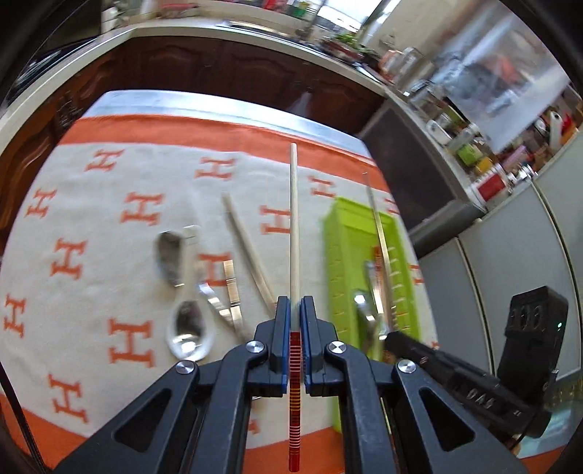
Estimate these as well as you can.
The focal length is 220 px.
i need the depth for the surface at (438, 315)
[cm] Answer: 60.3 cm
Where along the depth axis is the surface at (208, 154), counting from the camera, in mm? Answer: 296 mm
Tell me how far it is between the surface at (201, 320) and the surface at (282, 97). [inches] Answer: 35.9 in
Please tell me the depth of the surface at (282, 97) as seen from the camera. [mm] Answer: 783 mm
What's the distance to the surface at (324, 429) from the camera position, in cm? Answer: 18.3 cm
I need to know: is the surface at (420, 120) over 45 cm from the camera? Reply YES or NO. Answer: YES
